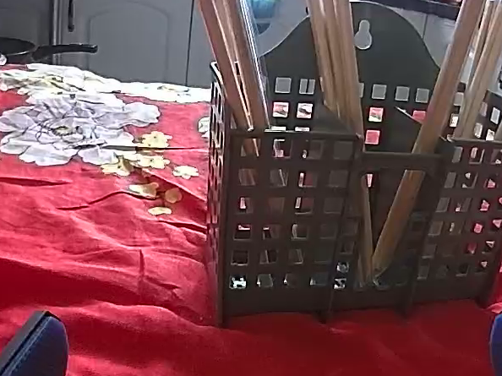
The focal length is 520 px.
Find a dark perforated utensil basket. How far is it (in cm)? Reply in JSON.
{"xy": [283, 220], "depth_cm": 24.7}
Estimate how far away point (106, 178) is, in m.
0.391
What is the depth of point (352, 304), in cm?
27.7
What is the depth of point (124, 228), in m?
0.329
